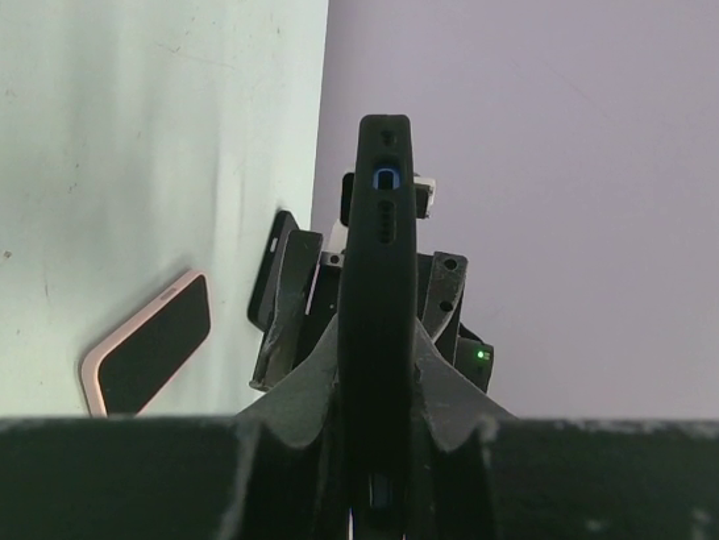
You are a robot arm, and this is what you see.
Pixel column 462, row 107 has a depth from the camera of 0.80 m.
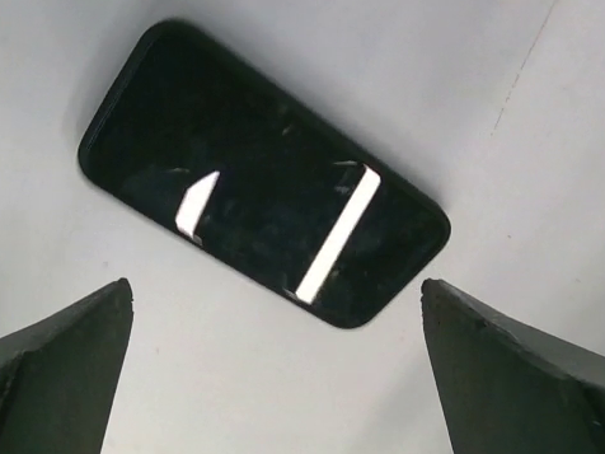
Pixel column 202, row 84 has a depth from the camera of 0.19 m.
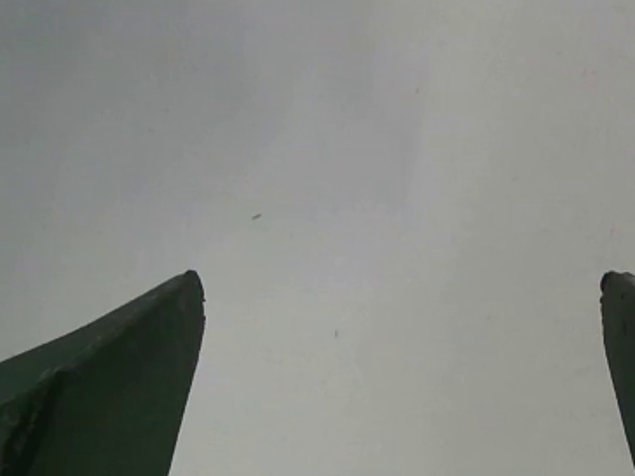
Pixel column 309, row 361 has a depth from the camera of 0.26 m.
